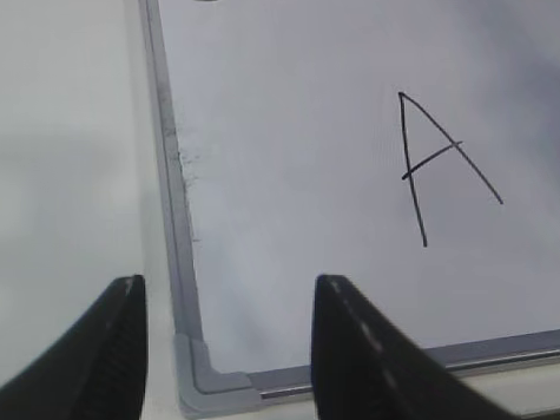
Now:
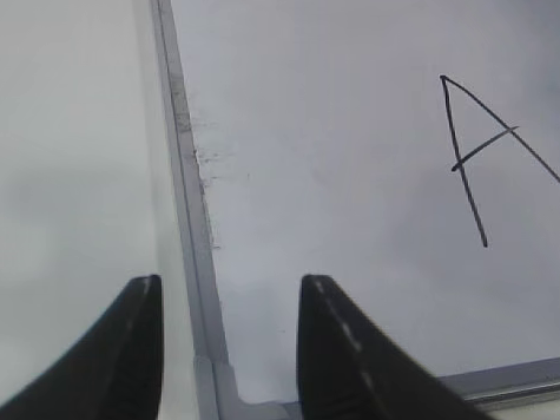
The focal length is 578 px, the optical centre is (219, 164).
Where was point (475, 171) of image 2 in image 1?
[422, 180]
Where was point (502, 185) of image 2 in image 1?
[444, 193]
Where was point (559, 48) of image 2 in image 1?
[503, 71]
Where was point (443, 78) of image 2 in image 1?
[401, 95]
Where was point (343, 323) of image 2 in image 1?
on the gripper
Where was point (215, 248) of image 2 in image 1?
[195, 241]
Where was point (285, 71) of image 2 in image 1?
[262, 82]
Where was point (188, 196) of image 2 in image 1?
[171, 194]
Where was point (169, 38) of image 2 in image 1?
[157, 45]
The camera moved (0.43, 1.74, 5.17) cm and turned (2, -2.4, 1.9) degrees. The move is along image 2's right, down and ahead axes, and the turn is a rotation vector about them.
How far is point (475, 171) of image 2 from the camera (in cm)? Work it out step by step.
Same point in image 1: (422, 180)
Lens distortion: small
Corrected for the turn = (422, 180) rotated by (-2, 2.4, -1.9) degrees = (451, 193)
Parallax in x = 451 − 475 = -24 px
Pixels from centre = 451 − 219 = 232 px
Depth = (focal length × move right − pixels from centre × move ahead) ÷ parallax = (578 × 0.43 − 232 × 5.17) ÷ (-24) = (248.54 − 1199.44) ÷ (-24) = -950.9 ÷ (-24) = 39.6 cm
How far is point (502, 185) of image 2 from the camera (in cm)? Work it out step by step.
Same point in image 1: (444, 193)
Lens distortion: small
Corrected for the turn = (444, 193) rotated by (-2, 2.4, -1.9) degrees = (474, 206)
Parallax in x = 474 − 502 = -28 px
Pixels from centre = 474 − 219 = 255 px
Depth = (focal length × move right − pixels from centre × move ahead) ÷ parallax = (578 × 0.43 − 255 × 5.17) ÷ (-28) = (248.54 − 1318.35) ÷ (-28) = -1069.81 ÷ (-28) = 38.2 cm
